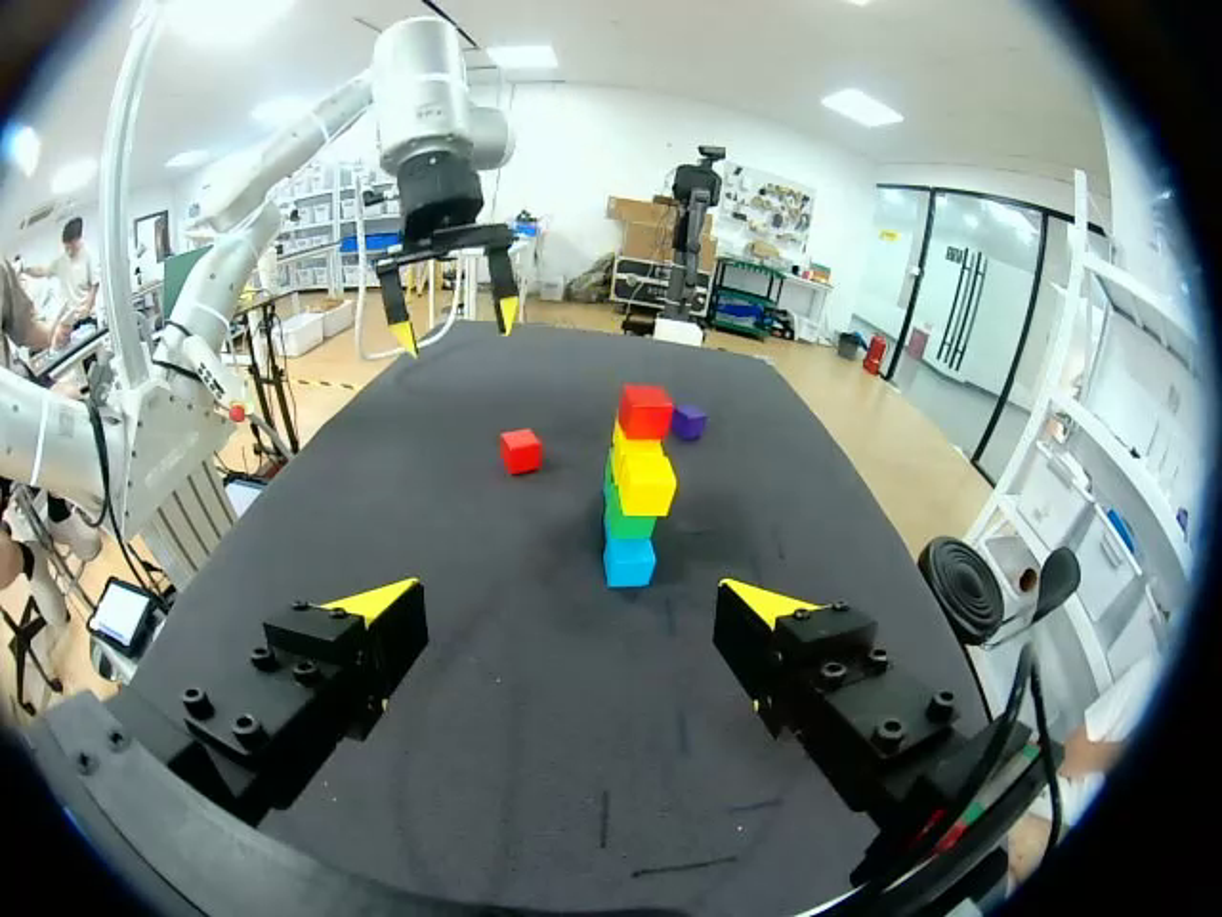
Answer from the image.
Q1. The blue cube located at (x=631, y=562) width?
A1. 3.5 cm.

Q2. Is the red cube located at (x=646, y=405) nearer to the camera than the small purple cube located at (x=690, y=421), or the other way round?
A2. The red cube.

